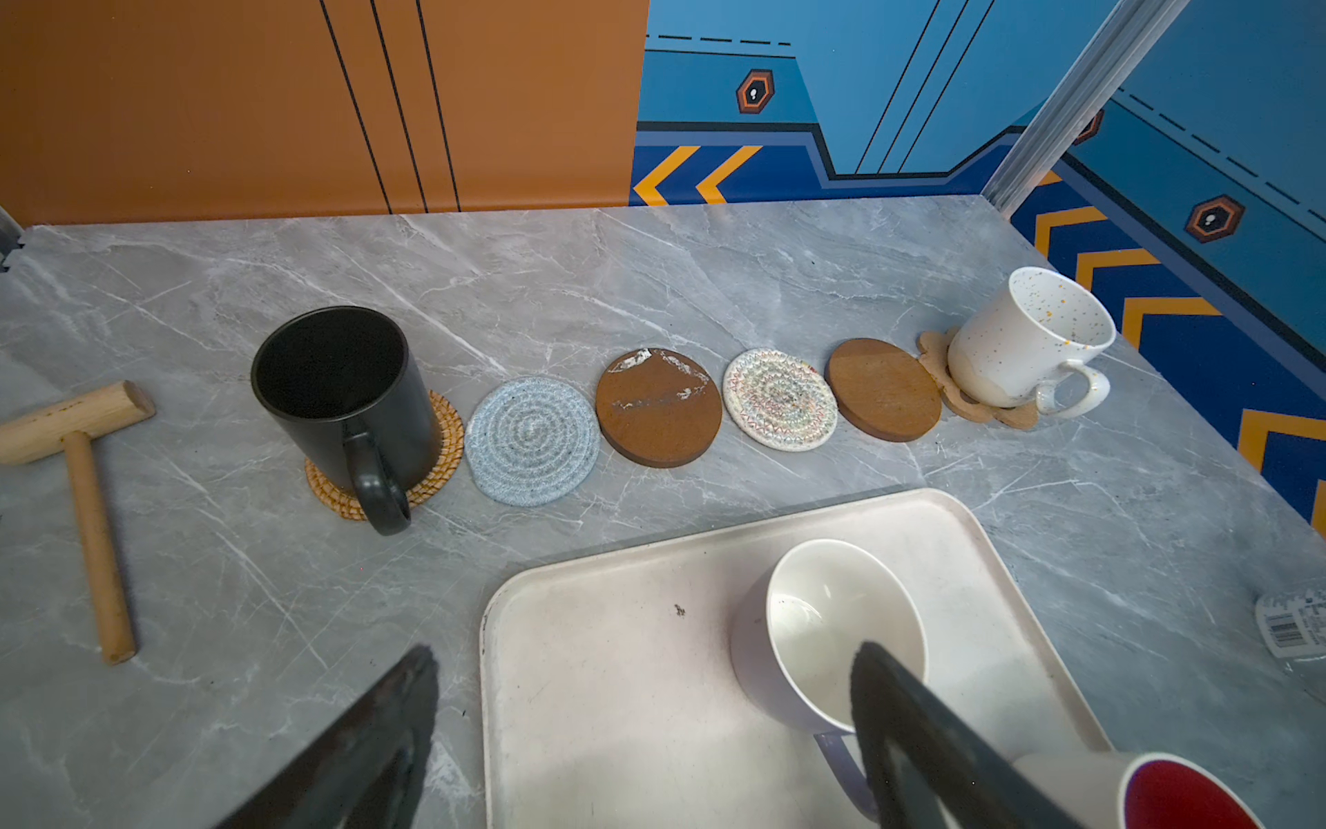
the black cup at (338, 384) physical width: 8.1 centimetres.
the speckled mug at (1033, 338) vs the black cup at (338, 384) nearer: The black cup.
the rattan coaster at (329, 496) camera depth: 32.4 centimetres.
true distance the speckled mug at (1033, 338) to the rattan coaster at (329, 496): 55.4 centimetres.
